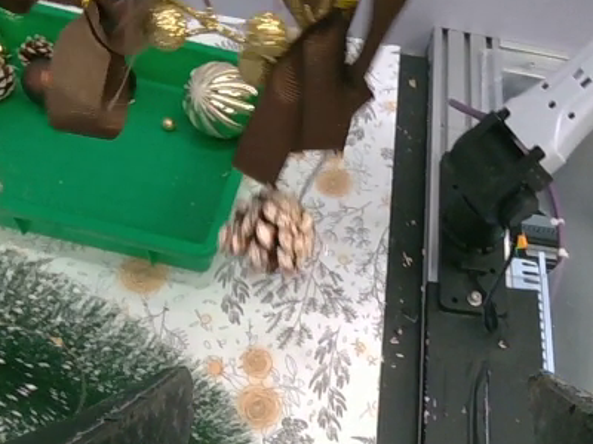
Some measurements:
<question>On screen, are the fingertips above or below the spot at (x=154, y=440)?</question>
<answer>above</answer>
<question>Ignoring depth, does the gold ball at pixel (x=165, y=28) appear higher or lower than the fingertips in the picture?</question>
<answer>higher</answer>
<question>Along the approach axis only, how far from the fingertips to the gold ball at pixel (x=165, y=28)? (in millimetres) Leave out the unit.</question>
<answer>107</answer>
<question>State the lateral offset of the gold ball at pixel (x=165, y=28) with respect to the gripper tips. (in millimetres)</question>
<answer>left: 63</answer>
